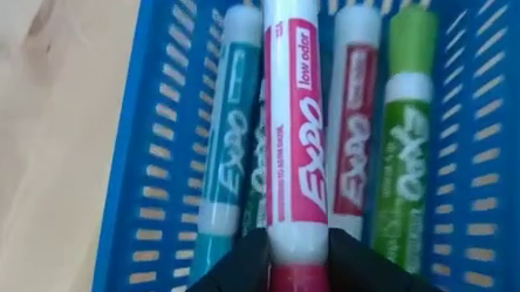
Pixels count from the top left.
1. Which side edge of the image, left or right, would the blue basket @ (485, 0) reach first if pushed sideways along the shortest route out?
right
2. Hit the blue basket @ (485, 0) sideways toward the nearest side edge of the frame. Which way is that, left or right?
right
